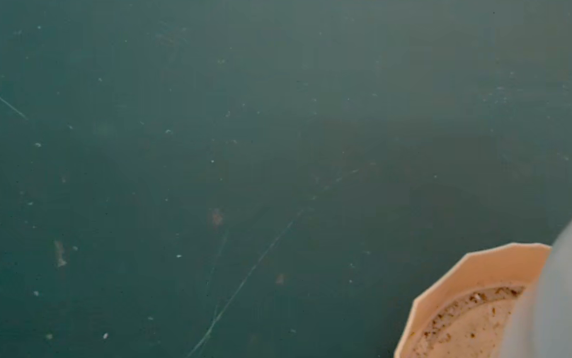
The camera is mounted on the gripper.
In this image, the depth of point <201, 298> is roughly 178mm.
From the lens, point <501, 105> is about 281mm away.
Relative to point <398, 315>, point <364, 8> is further back by 146mm.
The camera's distance to point <111, 99> comes out to 242mm.
Measured from the camera, the farther of point <180, 227> and point <159, 15> is point <159, 15>.
The vector from point <159, 15> to point <364, 8> has a length of 133mm.
As the crow flies, point <180, 227> to point <398, 315> is 95mm.
